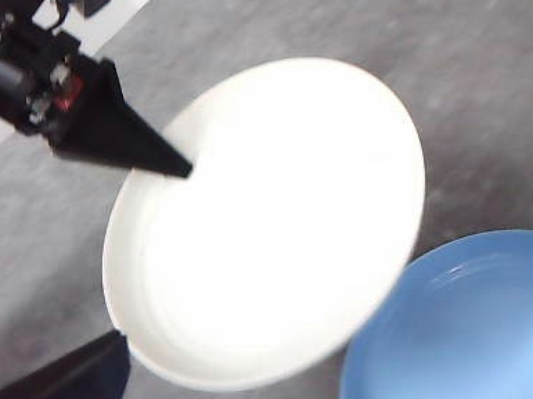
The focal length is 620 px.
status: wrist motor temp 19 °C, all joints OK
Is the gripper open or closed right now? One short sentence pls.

The gripper is open, with its two fingers spread well apart.

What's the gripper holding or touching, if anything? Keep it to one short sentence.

It looks to be in contact with the white plate, with a finger reaching over its rim.

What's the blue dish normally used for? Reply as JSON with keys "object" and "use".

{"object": "blue dish", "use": "holding or serving food"}

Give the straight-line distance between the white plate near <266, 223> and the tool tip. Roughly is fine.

25 centimeters

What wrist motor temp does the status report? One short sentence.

The wrist motor temp is 19 °C.

